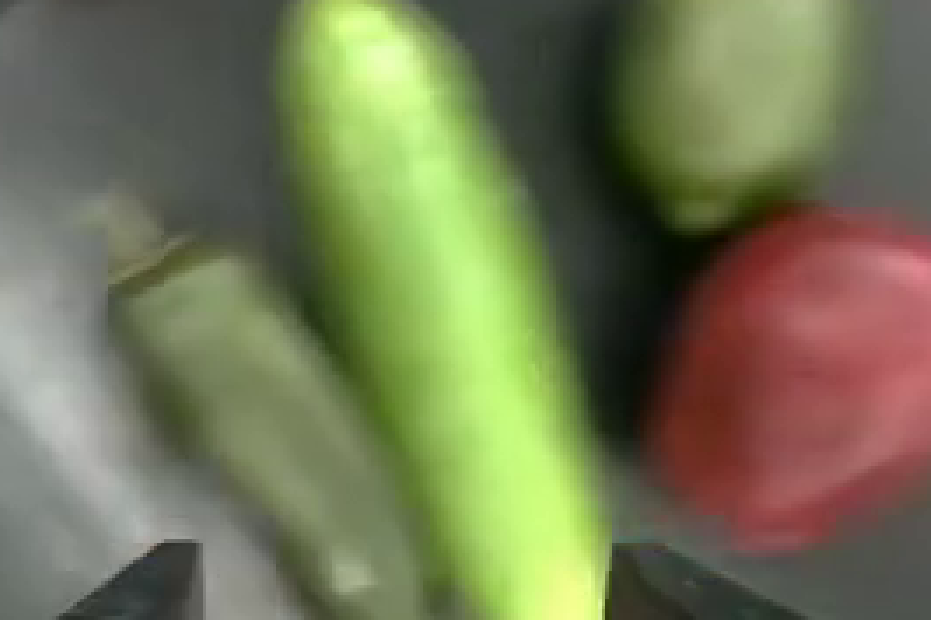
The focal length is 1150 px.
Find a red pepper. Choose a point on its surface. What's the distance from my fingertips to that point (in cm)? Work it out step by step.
Where the fingertips would meet: at (439, 603), depth: about 10.9 cm
Red pepper: at (834, 369), depth: about 24.4 cm
Forward = object depth - fingertip depth = 24.4 - 10.9 = 13.5 cm
Right of the fingertips: about 9.8 cm
Down from the fingertips: about -2.7 cm
Straight-line distance = sqrt(forward^2 + right^2 + down^2) = sqrt(13.5^2 + 9.8^2 + (-2.7)^2) = 16.9 cm
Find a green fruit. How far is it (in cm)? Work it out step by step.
Pixel: (740, 33)
Edge pixels: (617, 57), (852, 57)
Size in pixels = 852 - 617 = 235 px
True size: about 5.3 cm
Depth = focal length * true size / size in pixels = 1150 * 5.3 / 235 = 25.9 cm
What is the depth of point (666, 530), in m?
0.30
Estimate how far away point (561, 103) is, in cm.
29.2
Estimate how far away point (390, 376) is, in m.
0.26
